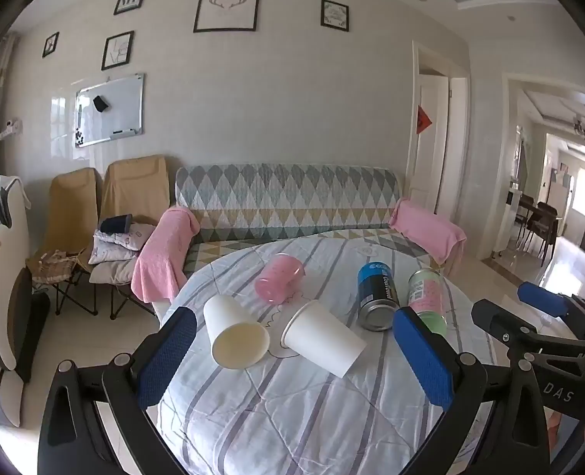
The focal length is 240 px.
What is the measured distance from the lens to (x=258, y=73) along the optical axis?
126.3 cm

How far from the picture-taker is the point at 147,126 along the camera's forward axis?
1211mm

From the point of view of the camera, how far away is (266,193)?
1423 millimetres

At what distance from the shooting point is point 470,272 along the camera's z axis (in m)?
1.85

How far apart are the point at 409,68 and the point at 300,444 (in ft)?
7.67

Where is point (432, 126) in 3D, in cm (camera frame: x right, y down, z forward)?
(167.2, -133.7, 226.5)

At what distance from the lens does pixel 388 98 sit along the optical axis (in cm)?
155.0

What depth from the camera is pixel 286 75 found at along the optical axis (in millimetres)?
1314

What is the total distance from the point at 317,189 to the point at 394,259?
1.04 meters

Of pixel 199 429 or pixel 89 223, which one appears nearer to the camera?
pixel 199 429

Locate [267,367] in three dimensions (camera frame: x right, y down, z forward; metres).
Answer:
(-0.031, 0.160, 0.260)

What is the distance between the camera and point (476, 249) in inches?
82.41

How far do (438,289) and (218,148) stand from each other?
1460 mm

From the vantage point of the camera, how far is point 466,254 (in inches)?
86.09

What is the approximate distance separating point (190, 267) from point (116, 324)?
0.70m

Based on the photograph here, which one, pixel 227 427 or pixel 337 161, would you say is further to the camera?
pixel 337 161

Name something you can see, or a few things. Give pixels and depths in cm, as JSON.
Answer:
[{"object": "pink plastic cup", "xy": [279, 279], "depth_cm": 36.1}, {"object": "patterned sofa", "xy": [286, 202], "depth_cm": 146.0}, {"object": "striped quilt cover", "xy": [298, 410], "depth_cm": 20.5}, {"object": "pink label", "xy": [427, 294], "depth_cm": 30.2}]

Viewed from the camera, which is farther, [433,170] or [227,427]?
[433,170]
